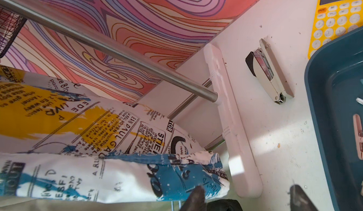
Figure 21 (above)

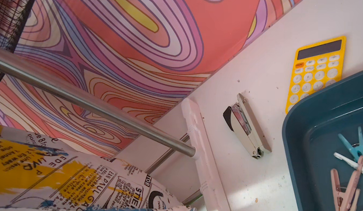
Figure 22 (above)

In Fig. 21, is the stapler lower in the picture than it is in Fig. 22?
No.

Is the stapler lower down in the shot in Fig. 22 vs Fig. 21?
Yes.

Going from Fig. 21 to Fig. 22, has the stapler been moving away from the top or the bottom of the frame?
The top.

